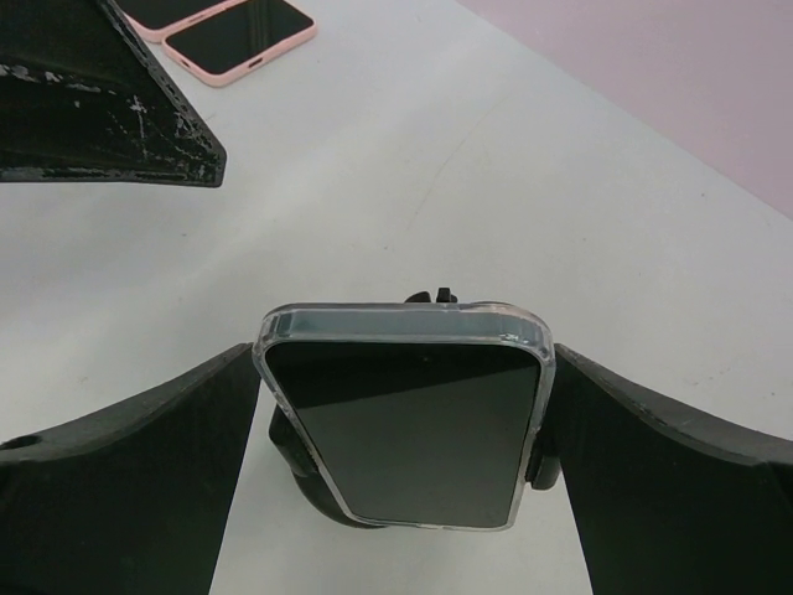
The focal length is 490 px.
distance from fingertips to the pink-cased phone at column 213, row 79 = 0.41m
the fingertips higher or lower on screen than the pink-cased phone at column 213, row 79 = lower
